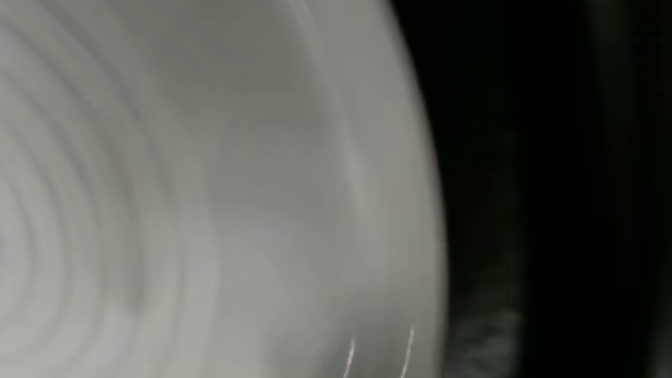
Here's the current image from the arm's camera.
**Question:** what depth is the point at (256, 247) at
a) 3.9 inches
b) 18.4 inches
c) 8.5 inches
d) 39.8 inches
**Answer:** a

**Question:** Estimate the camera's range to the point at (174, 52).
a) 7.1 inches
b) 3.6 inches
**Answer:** b

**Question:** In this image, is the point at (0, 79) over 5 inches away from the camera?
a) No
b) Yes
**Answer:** a

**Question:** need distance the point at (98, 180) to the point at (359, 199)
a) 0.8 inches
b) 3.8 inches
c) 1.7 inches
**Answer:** c

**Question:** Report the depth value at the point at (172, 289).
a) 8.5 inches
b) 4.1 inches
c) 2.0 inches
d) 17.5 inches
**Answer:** b

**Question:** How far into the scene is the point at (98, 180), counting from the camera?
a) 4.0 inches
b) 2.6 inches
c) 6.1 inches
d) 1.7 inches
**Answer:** a

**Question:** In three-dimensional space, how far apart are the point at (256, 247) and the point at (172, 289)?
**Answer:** 0.7 inches

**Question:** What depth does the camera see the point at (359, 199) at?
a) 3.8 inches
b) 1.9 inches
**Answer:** a

